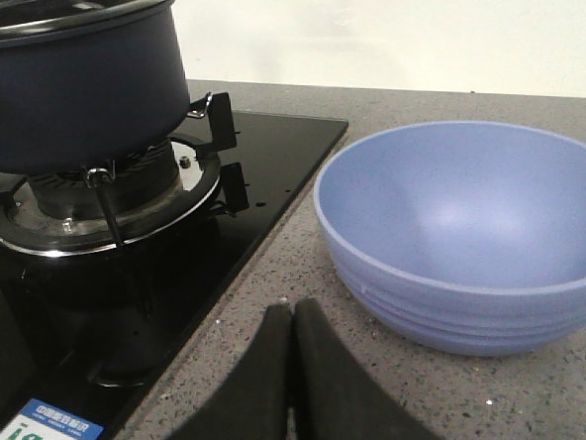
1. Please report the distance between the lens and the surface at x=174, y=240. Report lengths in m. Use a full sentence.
The depth of the surface at x=174, y=240 is 0.338 m.
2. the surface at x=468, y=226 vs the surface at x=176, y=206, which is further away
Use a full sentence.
From the camera's viewpoint, the farther of the surface at x=468, y=226 and the surface at x=176, y=206 is the surface at x=176, y=206.
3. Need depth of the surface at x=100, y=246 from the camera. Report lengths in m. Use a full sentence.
From the viewpoint of this photo, the surface at x=100, y=246 is 0.329 m away.
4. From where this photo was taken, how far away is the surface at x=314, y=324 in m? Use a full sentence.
The range from the camera to the surface at x=314, y=324 is 0.100 m.
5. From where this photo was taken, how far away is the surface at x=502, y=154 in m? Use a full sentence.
The surface at x=502, y=154 has a depth from the camera of 0.284 m.
